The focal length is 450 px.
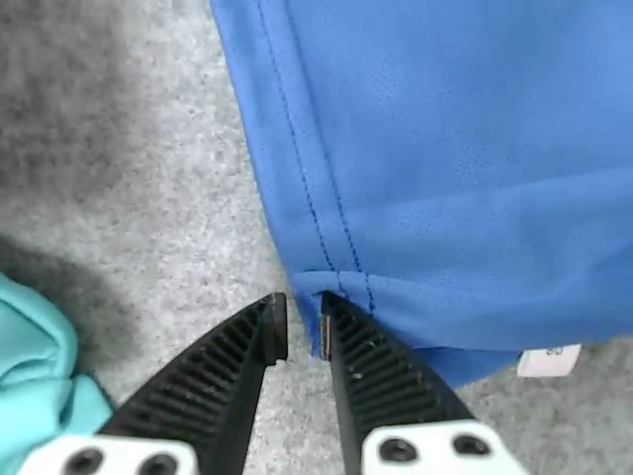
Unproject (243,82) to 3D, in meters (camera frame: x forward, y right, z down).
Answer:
(0.119, -0.016, -0.040)

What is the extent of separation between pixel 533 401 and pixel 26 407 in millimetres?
139

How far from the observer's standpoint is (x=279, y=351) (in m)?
0.115

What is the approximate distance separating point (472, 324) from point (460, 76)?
0.064m

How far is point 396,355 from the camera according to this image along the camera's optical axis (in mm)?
99

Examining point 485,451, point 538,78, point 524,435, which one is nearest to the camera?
point 485,451

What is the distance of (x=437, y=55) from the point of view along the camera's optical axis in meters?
0.117

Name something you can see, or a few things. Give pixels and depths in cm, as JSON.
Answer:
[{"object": "small white tag", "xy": [549, 359], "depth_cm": 12.8}]

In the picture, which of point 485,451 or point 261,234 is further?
point 261,234

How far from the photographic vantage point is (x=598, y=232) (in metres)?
0.117

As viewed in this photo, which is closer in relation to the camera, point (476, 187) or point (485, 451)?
point (485, 451)

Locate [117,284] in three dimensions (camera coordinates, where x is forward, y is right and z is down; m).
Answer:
(0.131, -0.055, 0.015)

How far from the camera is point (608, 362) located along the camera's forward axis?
0.436 ft

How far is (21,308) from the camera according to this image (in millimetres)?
115

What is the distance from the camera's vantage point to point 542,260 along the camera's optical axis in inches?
4.67

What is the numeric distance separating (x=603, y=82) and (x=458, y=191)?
0.151ft

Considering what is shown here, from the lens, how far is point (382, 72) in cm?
11.7

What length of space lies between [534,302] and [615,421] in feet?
0.179
